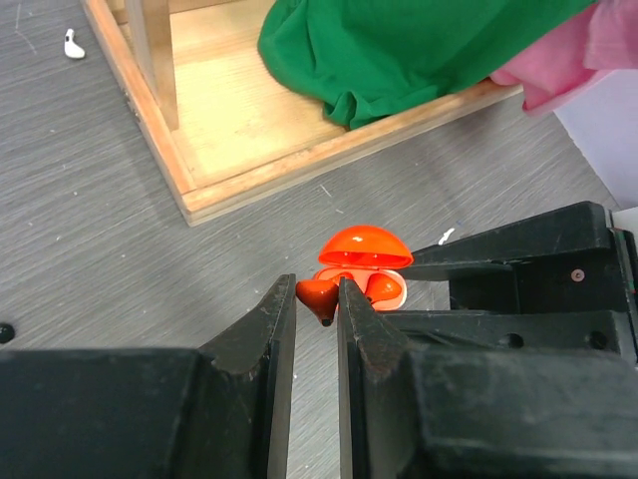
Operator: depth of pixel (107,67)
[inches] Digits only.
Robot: 14.9
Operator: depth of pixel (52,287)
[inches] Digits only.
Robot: 12.6
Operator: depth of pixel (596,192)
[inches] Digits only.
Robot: 21.4
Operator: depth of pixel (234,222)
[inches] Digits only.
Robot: 14.9
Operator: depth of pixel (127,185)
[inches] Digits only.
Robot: 14.1
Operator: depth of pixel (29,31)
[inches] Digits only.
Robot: 14.4
